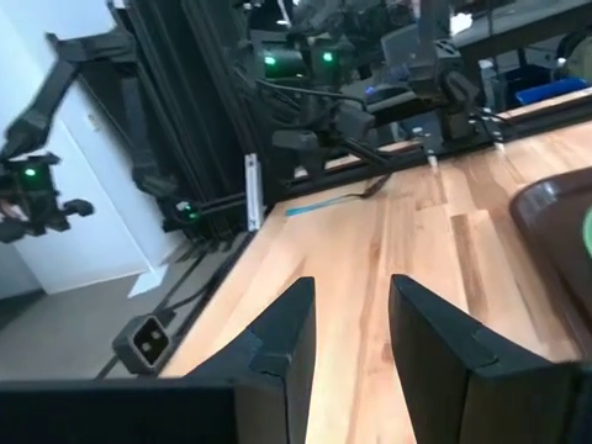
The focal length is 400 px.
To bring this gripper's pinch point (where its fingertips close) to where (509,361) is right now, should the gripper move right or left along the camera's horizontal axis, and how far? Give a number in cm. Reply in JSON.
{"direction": "right", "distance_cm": 1.8}

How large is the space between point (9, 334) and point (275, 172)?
319.1 centimetres

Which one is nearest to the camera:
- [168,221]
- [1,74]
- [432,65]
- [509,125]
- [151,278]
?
[432,65]

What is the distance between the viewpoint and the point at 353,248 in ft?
1.721

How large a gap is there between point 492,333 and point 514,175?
54.7cm

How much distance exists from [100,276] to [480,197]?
10.326 feet

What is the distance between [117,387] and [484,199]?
544mm

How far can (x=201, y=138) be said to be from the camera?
9.329ft

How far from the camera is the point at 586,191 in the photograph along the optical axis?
0.427 metres

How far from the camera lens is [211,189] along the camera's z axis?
3002mm

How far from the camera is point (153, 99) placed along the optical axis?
2663 mm

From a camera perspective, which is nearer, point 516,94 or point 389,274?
point 389,274

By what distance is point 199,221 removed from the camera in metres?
0.898

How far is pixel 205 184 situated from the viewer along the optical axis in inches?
117.06

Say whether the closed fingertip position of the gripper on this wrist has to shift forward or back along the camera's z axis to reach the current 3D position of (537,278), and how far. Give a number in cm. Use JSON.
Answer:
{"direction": "forward", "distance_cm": 23.7}

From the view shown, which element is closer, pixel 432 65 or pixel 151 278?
pixel 432 65

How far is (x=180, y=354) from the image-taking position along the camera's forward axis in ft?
1.469

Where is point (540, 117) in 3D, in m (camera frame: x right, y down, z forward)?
(0.412, -0.176, 0.654)

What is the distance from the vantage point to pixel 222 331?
18.14 inches

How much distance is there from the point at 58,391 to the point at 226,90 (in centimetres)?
74.1

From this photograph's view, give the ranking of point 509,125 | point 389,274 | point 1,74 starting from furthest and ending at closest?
point 1,74 > point 509,125 > point 389,274

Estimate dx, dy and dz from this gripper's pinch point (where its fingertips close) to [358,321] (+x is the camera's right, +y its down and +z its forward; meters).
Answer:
(0.046, 0.078, 0.278)

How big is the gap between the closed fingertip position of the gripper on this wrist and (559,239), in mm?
356

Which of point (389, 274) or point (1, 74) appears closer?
point (389, 274)

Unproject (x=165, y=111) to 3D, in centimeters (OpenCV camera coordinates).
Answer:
(-87.1, -74.1, 270.6)

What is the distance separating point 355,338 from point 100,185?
275.2cm

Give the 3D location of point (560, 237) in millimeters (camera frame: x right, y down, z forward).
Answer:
(256, 15, 375)
